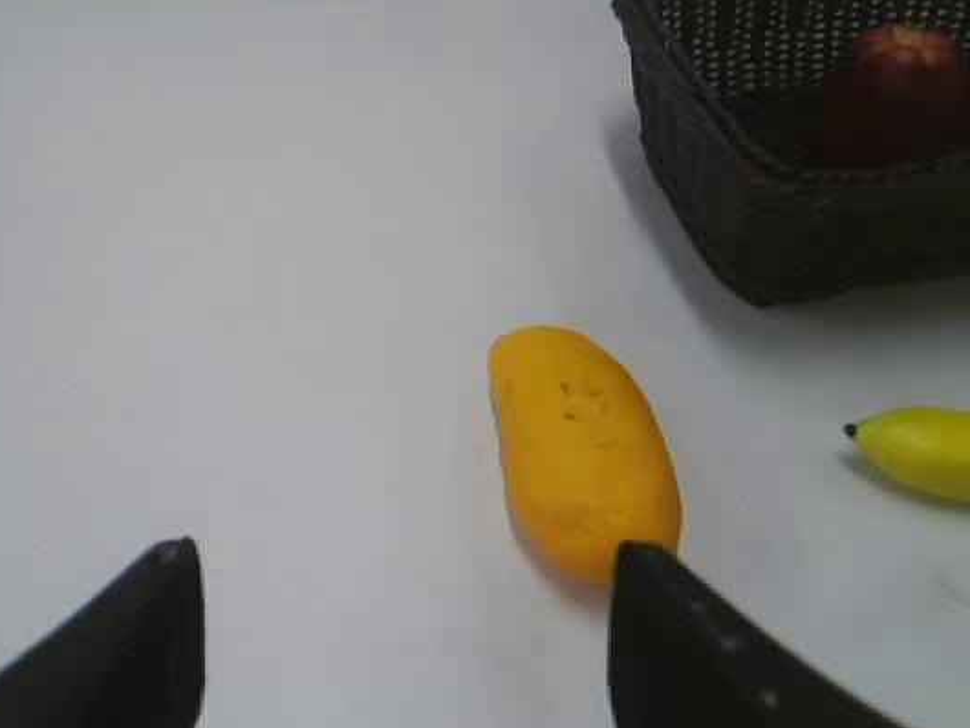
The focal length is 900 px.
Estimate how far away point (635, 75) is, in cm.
51.4
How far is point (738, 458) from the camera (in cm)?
41.7
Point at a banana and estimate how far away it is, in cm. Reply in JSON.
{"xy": [919, 450], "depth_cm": 38.4}
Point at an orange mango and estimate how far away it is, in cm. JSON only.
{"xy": [584, 450], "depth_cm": 35.5}
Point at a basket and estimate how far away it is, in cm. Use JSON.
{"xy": [751, 211], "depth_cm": 42.2}
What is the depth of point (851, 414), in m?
0.435
